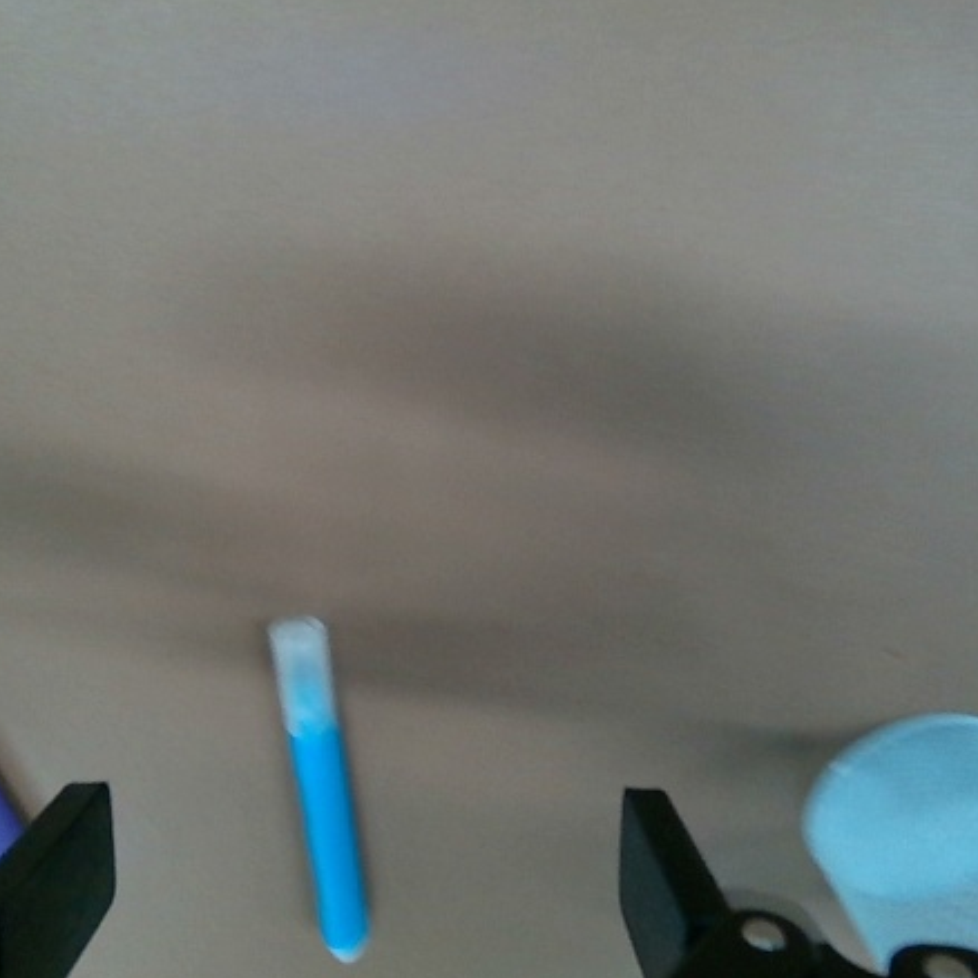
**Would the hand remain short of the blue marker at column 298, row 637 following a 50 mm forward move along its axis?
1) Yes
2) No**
1

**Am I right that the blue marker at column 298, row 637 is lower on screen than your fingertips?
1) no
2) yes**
1

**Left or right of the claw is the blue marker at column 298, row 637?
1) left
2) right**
1

